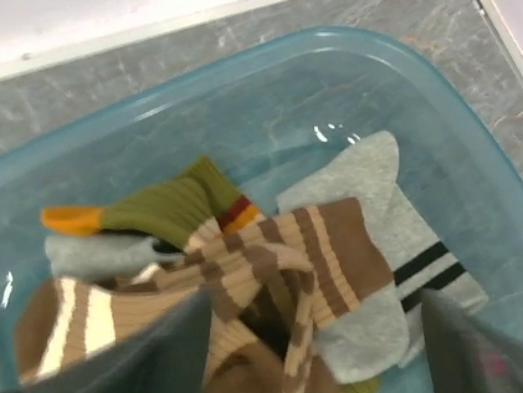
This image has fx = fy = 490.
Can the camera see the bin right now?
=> Yes
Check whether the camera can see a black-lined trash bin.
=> No
